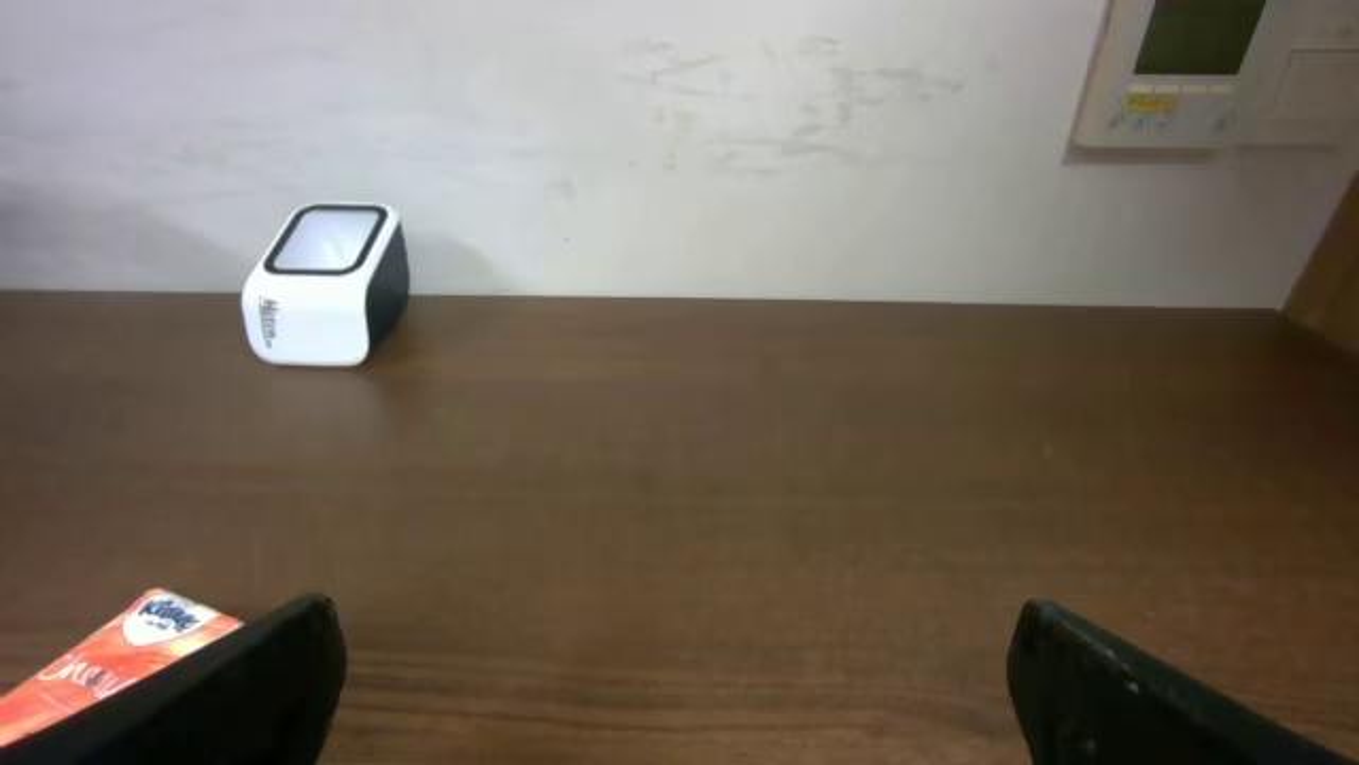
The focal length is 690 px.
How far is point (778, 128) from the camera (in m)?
0.565
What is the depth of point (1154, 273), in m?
0.630
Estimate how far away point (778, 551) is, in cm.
35.0
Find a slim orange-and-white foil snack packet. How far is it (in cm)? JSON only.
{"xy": [166, 625], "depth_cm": 26.8}
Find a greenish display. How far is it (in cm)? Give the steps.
Pixel: (1200, 30)
Edge pixels: (1145, 37), (1251, 37)
Apparent span = 1251 - 1145 = 106 px
Actual span ≈ 8.2 cm
Distance from the camera = focal length × actual span / apparent span = 690 × 8.2 / 106 = 53.4 cm
